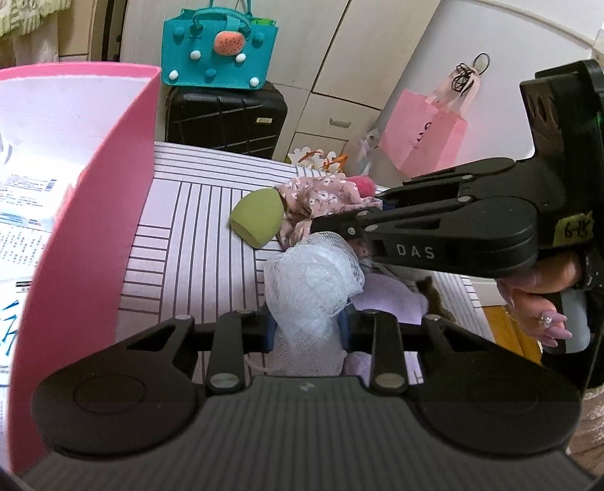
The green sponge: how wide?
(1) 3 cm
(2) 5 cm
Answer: 2
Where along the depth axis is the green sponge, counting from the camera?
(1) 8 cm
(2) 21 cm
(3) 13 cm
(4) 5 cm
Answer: 2
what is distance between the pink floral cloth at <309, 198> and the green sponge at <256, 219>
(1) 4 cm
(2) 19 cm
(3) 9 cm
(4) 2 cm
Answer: 1
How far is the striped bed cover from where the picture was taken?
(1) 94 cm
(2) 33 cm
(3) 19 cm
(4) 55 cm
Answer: 3
